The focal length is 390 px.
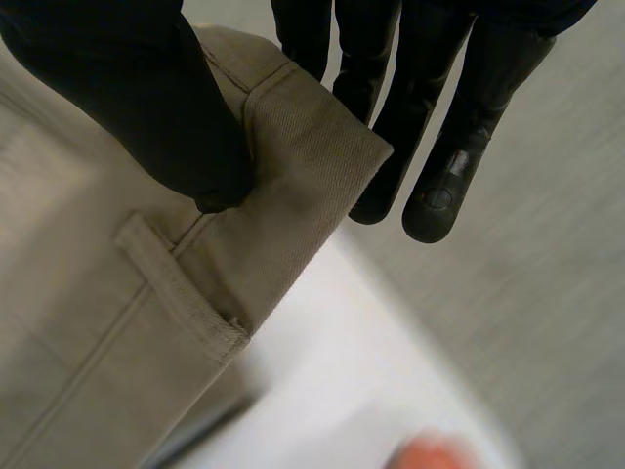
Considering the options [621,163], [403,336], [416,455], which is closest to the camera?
[416,455]

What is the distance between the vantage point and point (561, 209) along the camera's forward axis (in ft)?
1.675

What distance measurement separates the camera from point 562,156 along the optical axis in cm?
50.2

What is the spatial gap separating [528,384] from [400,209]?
31.6 centimetres

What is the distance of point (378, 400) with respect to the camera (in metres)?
0.430

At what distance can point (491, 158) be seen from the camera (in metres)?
0.540

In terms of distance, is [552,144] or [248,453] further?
[552,144]

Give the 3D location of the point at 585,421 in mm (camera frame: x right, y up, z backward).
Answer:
(383, -264, -529)

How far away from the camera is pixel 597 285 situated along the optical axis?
50.3 cm

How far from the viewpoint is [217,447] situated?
0.857ft

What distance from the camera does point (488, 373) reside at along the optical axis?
0.579 metres

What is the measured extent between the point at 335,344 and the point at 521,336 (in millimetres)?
300

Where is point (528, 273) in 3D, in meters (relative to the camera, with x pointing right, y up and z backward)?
(0.309, -0.059, -0.537)

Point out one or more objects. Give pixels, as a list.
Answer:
- waistband [292, 157]

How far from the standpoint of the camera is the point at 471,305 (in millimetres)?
578

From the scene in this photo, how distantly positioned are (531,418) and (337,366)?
13.97 inches

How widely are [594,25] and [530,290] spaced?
0.346 metres

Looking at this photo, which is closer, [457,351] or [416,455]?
[416,455]
